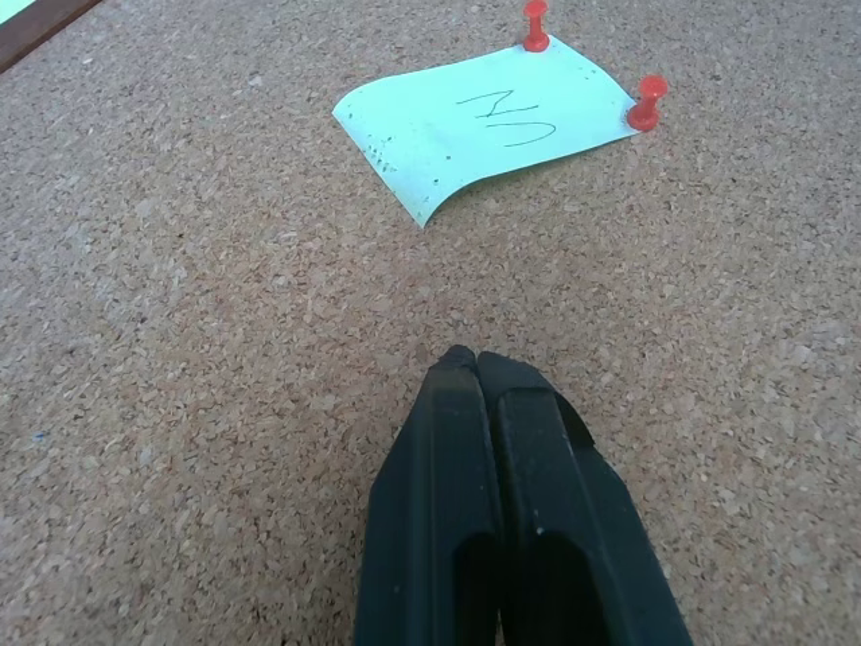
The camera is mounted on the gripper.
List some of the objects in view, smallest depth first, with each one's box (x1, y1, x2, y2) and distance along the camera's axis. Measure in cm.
red push pin: [627, 75, 669, 131], 13.9 cm
light green paper note: [334, 38, 638, 226], 14.3 cm

